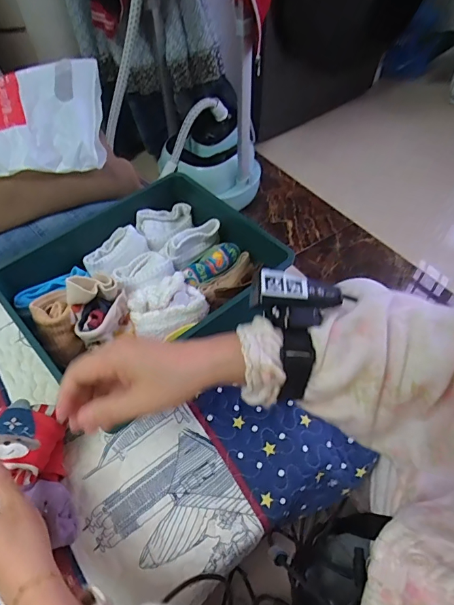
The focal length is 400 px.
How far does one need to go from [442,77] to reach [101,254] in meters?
1.90

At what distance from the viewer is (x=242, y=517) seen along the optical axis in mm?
425

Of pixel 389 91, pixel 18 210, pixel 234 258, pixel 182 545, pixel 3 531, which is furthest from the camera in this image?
pixel 389 91

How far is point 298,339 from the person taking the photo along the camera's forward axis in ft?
1.07

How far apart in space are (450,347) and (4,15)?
5.036 ft

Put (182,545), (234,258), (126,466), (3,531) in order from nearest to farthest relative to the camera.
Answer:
(3,531)
(182,545)
(126,466)
(234,258)

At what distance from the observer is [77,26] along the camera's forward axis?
1.25 meters

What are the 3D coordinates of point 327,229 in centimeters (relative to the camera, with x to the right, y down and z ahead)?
(32.2, -23.1, 137.8)

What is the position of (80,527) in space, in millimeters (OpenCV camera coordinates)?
(-155, 238, 399)

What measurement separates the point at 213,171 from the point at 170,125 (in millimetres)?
292

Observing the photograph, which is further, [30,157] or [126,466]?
[30,157]

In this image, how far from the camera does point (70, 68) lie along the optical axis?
2.089 ft

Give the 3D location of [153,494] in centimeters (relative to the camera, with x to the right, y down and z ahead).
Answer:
(-8.1, 21.2, 42.4)

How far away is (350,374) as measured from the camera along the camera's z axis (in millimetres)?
317

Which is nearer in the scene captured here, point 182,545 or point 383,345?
point 383,345

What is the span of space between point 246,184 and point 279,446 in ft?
3.43

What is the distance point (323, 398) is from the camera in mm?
331

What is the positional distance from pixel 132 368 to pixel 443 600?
28.1cm

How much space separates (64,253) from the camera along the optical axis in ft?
1.76

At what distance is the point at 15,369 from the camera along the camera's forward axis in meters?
0.52

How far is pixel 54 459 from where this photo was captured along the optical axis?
420mm

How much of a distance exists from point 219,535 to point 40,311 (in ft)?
1.05

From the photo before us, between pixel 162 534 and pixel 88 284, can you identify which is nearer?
pixel 162 534
